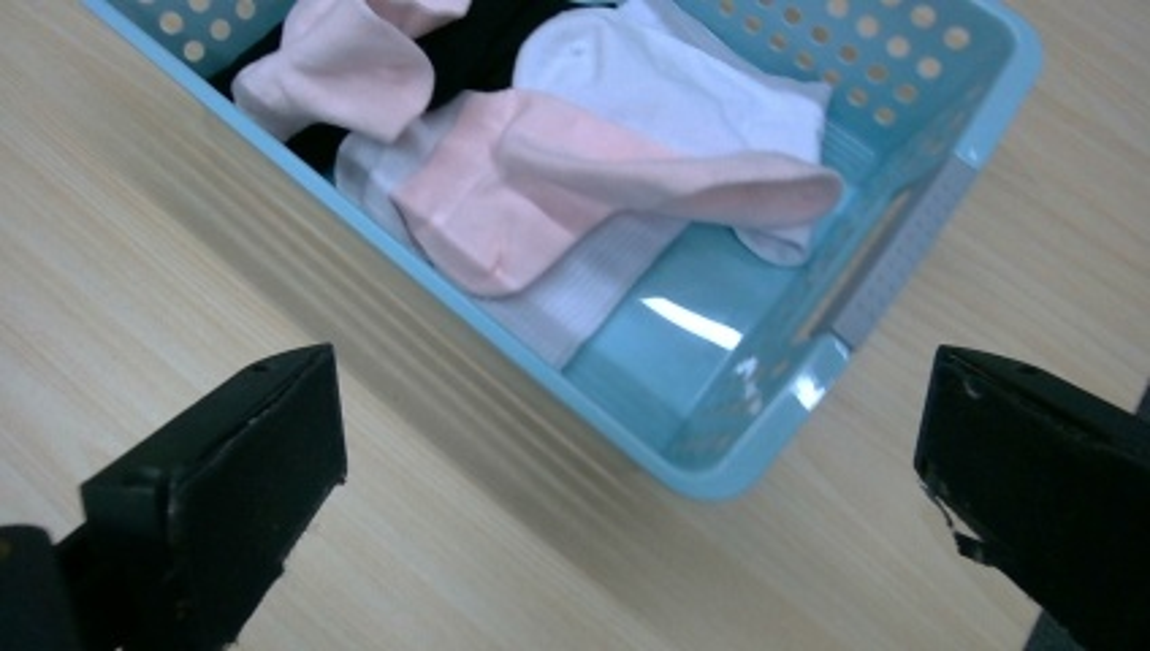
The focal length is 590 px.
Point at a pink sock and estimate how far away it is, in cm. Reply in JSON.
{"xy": [345, 77], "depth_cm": 22.7}
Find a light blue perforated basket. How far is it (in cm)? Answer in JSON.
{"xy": [701, 375], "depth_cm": 25.1}
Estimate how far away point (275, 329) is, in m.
0.249
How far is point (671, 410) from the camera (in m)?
0.246
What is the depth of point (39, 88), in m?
0.274
